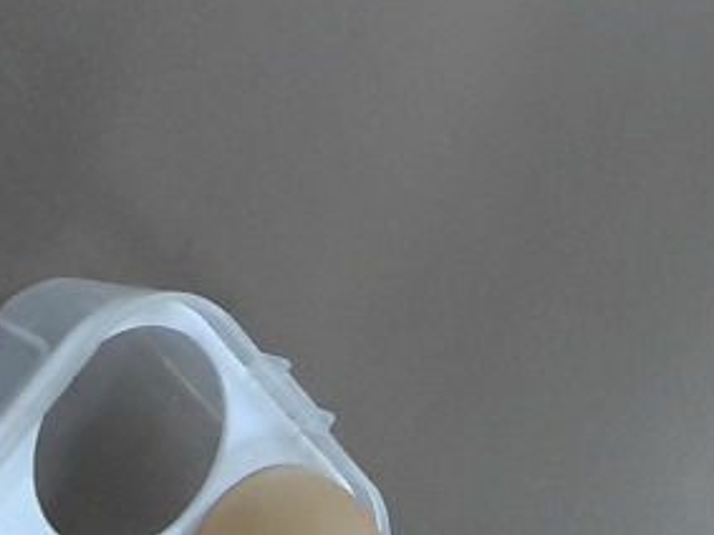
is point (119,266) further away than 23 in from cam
no
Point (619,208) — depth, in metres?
0.380
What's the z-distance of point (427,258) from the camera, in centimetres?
31.8
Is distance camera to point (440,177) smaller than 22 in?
yes
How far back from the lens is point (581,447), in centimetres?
38.2
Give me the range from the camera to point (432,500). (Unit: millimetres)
333
